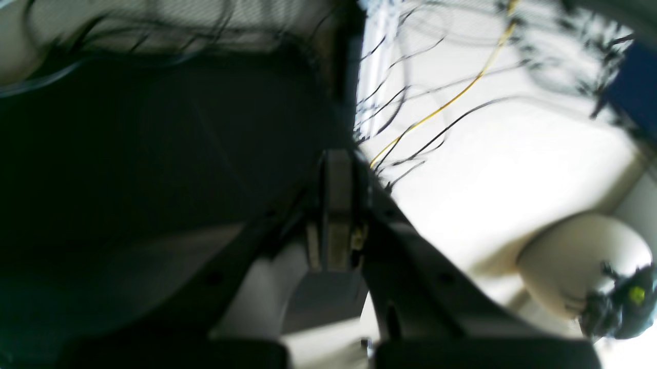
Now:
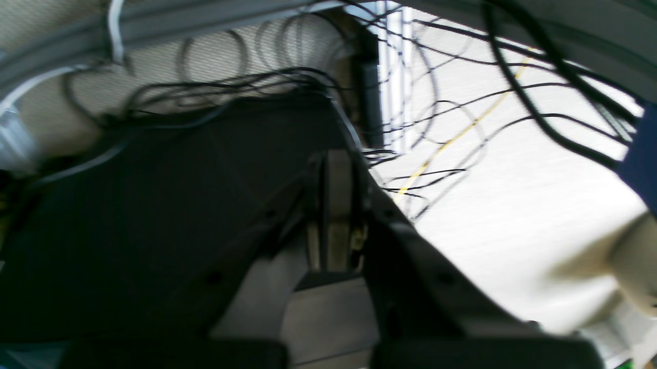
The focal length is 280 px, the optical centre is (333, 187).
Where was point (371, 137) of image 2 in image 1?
[346, 110]
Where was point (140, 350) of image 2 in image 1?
on the gripper
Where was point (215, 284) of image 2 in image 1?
on the gripper
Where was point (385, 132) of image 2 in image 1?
[359, 107]
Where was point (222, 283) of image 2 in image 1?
on the gripper
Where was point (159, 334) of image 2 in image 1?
on the gripper
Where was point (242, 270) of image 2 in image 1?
on the gripper
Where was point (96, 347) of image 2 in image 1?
on the gripper
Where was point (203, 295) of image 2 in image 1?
on the gripper
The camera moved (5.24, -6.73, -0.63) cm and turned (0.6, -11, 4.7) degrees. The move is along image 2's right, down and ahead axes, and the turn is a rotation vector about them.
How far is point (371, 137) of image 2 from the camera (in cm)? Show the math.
In image 1: (346, 110)
Lens distortion: small
With the camera's turn undone = (346, 110) rotated by (-0.6, 11, -4.7) degrees = (394, 108)
Shift in y = 108 - 137 = -29 px
Pixels from centre = 108 - 187 = -79 px
Depth = (focal length * move down - pixels from centre * move ahead) / shift = (280 * (-6.73) - (-79) * (-0.63)) / (-29) = (-1884.4 - 49.77) / (-29) = -1934.17 / (-29) = 66.7 cm
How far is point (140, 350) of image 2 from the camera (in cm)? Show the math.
In image 1: it moves with the camera, so can't triangulate
Estimated depth ~ 4.0 cm
